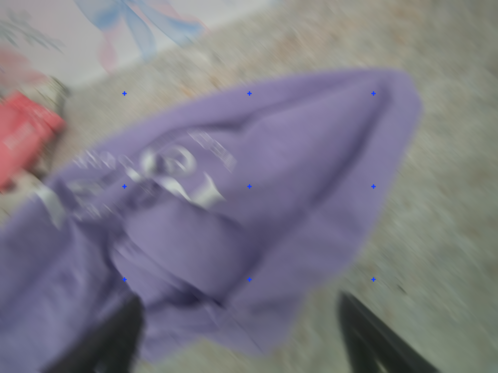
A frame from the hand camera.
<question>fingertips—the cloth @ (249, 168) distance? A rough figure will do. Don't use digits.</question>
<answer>eight centimetres</answer>
